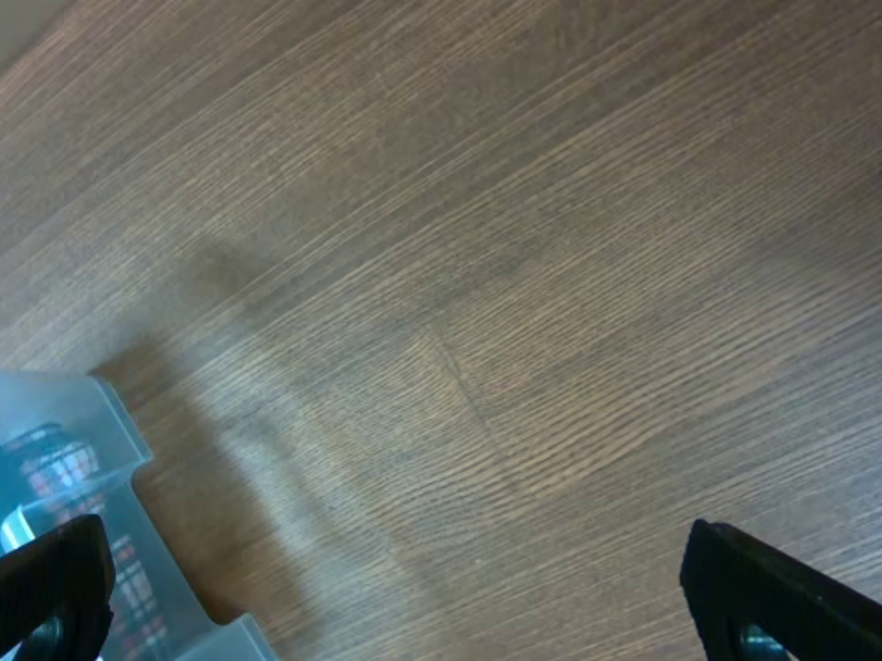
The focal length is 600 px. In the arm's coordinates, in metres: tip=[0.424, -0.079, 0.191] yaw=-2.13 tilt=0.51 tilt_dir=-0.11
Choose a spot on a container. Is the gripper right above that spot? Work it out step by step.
Container: pixel (15, 450)
Spot straight below the gripper: (510, 410)
Error right in the picture ≈ -0.236 m
Error up in the picture ≈ -0.022 m
Picture right, in the arm's axes = (cos(yaw), sin(yaw)) = (cos(-2.13), sin(-2.13)) = (-0.531, -0.848)
Picture up, in the arm's axes = (-sin(yaw), cos(yaw)) = (0.848, -0.531)
Move = error right * picture right + error up * picture up = -0.236 * (-0.531, -0.848) + (-0.022) * (0.848, -0.531) = (0.107, 0.212) m
Goal = tip + move = (0.424, -0.079) + (0.107, 0.212) = (0.531, 0.133) m
Length of the move = sqrt(0.107^2 + 0.212^2) = 0.237 m
Lined up (within 0.02 m)? 0.237 >= 0.02, so no
